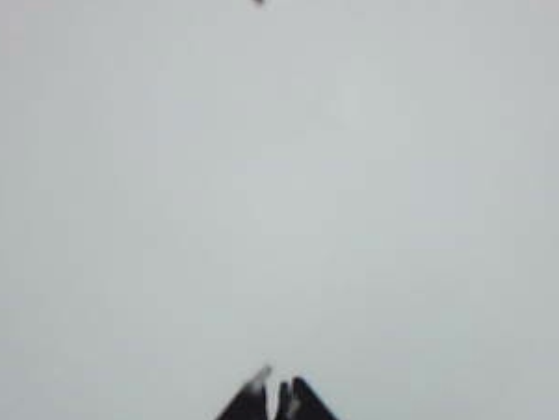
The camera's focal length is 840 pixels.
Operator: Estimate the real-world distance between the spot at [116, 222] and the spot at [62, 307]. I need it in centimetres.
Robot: Straight line: 8.9 cm.
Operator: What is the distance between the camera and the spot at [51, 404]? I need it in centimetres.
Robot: About 75.9 cm from the camera.
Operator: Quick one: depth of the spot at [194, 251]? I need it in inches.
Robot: About 30.4 in from the camera.
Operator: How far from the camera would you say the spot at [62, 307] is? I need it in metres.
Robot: Roughly 0.744 m.
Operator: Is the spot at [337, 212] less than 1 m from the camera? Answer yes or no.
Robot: Yes
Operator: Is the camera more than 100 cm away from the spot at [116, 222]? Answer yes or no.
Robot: No
